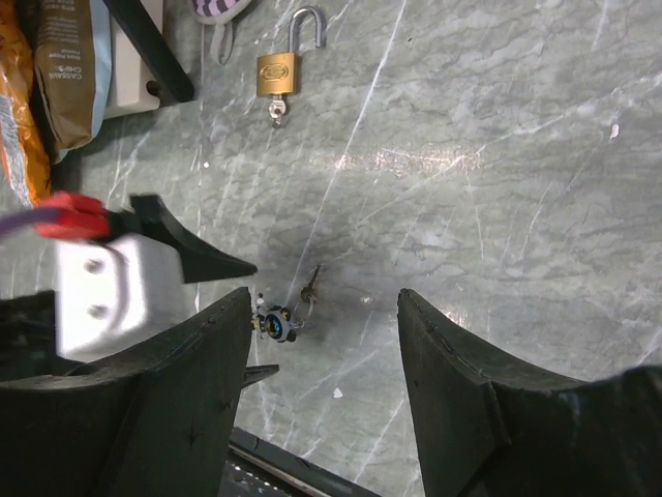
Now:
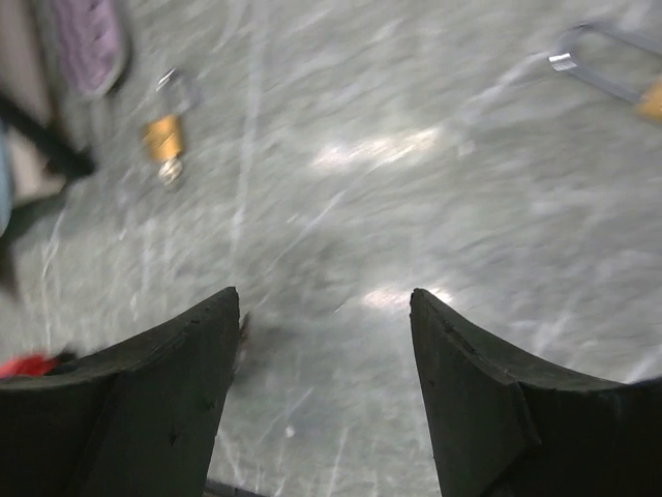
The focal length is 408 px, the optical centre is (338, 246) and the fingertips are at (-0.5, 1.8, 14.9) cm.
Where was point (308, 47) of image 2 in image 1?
[464, 3]
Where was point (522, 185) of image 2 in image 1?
out of view
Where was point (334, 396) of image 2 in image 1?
[398, 364]
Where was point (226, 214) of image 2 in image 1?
[327, 160]
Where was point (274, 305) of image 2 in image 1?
[356, 261]
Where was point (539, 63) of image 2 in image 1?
out of view
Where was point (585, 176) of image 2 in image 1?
out of view
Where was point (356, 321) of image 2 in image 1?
[443, 289]
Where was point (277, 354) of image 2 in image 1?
[345, 312]
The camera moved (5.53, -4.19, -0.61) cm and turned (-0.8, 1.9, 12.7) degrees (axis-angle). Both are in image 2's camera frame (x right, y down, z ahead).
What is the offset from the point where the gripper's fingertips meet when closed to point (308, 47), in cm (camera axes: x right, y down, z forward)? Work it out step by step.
Same point in image 1: (464, 3)
Lens distortion: small
Corrected for the turn = (464, 3) rotated by (0.8, -1.9, -12.7) degrees = (394, -23)
Disparity in x = 394 - 308 = 86 px
Pixels from centre = 394 - 338 = 56 px
Depth = (focal length * move right - pixels from centre * move ahead) / disparity = (408 * 5.53 - 56 * (-0.61)) / 86 = (2256.24 - (-34.16)) / 86 = 2290.4 / 86 = 26.6 cm
Right of the camera = (x - centre x) * depth / focal length = (308 - 338) * 26.6 / 408 = -2.0 cm
Down from the camera = (y - centre y) * depth / focal length = (47 - 246) * 26.6 / 408 = -13.0 cm
From the fingertips = (right, down, depth) - fingertips = (-2.0, -13.0, 26.6) - (-0.5, 1.8, 14.9) = (-1.5, -14.8, 11.7) cm
Between the fingers? no
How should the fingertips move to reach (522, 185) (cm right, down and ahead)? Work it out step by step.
Same point in image 1: out of view, so can't triangulate
Depth ~ 22.2 cm
Right of the camera = (x - centre x) * depth / focal length = (522 - 338) * 22.2 / 408 = 10.0 cm
Down from the camera = (y - centre y) * depth / focal length = (185 - 246) * 22.2 / 408 = -3.3 cm
From the fingertips = (right, down, depth) - fingertips = (10.0, -3.3, 22.2) - (-0.5, 1.8, 14.9) = (10.5, -5.1, 7.3) cm
Between the fingers? no
